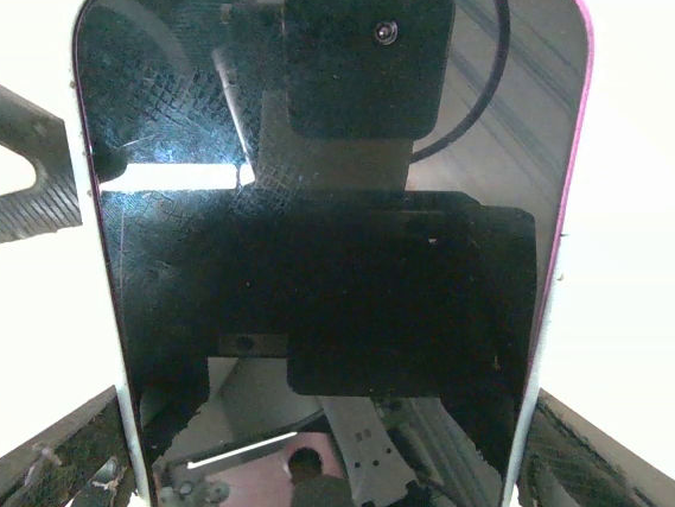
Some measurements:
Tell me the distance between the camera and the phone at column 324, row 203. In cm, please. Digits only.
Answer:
7.5
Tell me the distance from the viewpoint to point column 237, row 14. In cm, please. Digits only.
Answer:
6.5
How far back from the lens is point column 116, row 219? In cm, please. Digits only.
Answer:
7.2
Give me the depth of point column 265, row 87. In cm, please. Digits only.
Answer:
6.8
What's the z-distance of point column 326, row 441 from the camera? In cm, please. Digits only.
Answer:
8.6
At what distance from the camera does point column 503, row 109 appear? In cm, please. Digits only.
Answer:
6.9
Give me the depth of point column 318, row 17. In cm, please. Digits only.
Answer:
6.6
